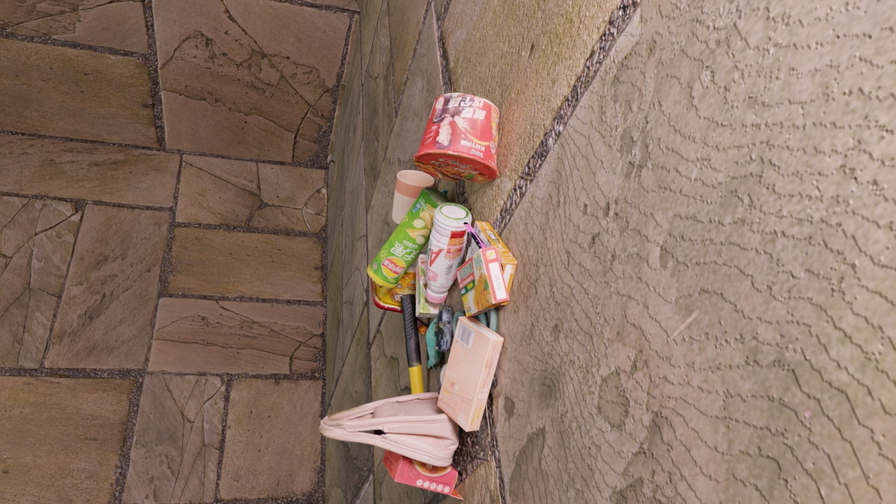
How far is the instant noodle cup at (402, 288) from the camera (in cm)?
142.1
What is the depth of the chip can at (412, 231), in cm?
128.8
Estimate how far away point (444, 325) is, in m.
1.173
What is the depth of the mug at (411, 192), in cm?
142.2
